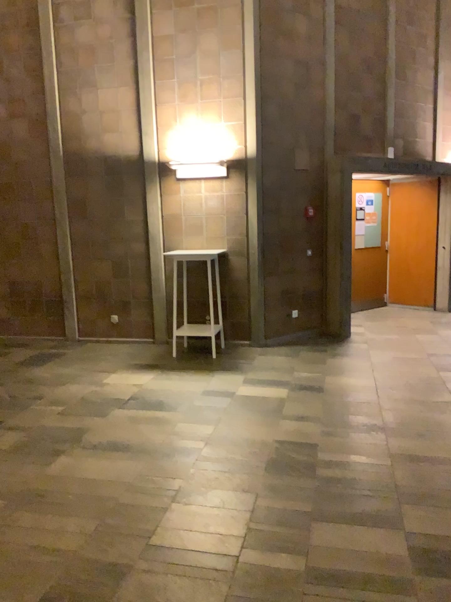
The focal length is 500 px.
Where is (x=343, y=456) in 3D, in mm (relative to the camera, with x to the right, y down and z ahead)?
(763, 1041, 3217)

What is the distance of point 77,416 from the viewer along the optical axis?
3.97 m

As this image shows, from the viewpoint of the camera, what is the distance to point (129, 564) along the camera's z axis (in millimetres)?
2225

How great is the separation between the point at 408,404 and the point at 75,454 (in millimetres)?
2595

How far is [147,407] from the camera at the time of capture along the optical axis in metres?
4.12

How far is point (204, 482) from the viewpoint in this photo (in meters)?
2.93

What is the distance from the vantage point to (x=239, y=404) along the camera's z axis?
4.15 m

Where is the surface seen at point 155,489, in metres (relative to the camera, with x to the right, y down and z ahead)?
(-0.40, 1.11, 2.86)

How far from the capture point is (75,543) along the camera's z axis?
7.84 ft

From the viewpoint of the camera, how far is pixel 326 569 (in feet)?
7.16

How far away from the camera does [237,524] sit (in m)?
2.53

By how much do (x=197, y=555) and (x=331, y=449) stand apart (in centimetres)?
133

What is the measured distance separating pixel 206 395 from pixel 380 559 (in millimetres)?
2322

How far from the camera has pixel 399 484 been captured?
112 inches

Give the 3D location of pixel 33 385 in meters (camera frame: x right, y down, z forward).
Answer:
(-1.84, 0.87, 4.78)

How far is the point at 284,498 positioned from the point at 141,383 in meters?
2.29
